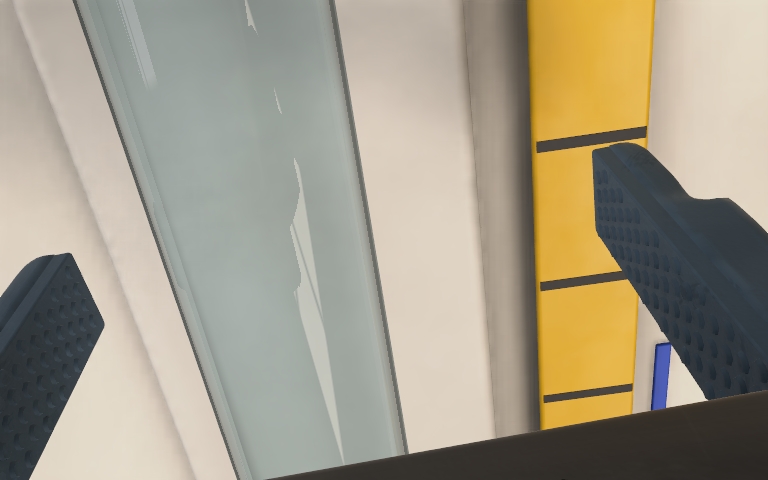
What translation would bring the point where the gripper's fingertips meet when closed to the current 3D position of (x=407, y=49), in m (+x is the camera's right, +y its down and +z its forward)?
(0.016, -0.044, 0.010)

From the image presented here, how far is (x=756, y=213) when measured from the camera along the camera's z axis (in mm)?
206

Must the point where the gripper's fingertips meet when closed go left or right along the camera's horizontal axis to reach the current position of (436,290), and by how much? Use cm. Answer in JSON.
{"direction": "right", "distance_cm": 2.5}

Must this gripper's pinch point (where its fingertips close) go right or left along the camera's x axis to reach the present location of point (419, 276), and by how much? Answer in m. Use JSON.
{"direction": "right", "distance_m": 0.020}

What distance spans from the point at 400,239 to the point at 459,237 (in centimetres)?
1.6

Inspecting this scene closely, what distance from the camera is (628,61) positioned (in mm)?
170

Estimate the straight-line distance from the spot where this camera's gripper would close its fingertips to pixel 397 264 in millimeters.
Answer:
42

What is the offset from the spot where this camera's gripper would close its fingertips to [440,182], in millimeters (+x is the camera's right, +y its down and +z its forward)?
(25, -15, 28)

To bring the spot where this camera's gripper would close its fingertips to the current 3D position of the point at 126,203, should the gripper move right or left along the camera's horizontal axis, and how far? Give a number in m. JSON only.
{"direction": "left", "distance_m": 0.055}

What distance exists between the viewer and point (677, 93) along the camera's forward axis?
0.611ft

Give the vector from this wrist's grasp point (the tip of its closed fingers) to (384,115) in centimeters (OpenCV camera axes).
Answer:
(1.0, -3.0, 1.8)

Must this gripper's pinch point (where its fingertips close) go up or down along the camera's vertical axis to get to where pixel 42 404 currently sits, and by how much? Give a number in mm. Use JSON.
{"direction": "down", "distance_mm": 30}

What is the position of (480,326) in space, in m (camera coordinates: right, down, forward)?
(0.028, 0.025, 0.204)

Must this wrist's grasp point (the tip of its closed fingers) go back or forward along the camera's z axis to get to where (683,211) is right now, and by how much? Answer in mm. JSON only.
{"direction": "back", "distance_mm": 37}

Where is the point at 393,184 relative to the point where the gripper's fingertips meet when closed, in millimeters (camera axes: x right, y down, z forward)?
(13, -14, 27)

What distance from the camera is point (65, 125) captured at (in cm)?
16.8

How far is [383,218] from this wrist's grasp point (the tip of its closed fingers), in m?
0.034

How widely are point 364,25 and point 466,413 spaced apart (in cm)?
12.3

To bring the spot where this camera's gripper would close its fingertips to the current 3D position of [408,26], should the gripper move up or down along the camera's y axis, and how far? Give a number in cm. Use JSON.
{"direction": "up", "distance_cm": 4.9}
